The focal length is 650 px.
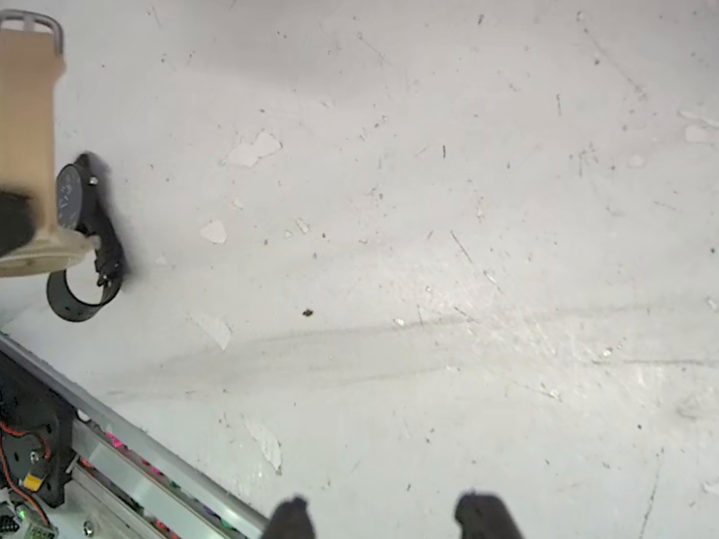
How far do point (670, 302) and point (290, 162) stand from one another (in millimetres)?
157

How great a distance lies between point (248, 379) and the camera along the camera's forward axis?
0.326 m

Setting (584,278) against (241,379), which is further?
(241,379)

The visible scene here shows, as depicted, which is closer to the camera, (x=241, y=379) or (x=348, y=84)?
(x=348, y=84)

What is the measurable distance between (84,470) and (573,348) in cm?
34.9

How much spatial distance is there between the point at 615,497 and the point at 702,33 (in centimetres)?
14.3

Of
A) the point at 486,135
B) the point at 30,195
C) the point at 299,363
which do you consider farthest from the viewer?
the point at 299,363

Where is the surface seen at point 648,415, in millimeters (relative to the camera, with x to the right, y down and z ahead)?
(93, 42, 215)

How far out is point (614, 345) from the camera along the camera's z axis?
0.215 metres

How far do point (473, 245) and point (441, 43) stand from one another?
0.069 m

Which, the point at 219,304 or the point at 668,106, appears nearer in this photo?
the point at 668,106

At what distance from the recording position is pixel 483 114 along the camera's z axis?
221 mm

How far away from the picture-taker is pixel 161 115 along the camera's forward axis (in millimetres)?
323

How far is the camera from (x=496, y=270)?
0.234 meters

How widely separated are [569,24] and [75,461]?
403 millimetres

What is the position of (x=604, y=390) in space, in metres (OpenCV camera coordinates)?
(0.082, 0.035, 0.221)

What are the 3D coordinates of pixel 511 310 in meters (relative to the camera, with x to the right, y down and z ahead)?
(0.054, 0.012, 0.234)

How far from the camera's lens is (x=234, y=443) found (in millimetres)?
344

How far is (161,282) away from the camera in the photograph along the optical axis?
13.83 inches

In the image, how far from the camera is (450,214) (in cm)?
23.9

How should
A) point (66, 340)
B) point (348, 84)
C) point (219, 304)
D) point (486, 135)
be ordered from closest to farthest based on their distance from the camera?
point (486, 135)
point (348, 84)
point (219, 304)
point (66, 340)

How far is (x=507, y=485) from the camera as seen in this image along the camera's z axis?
253 mm

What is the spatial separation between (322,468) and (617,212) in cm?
17.5
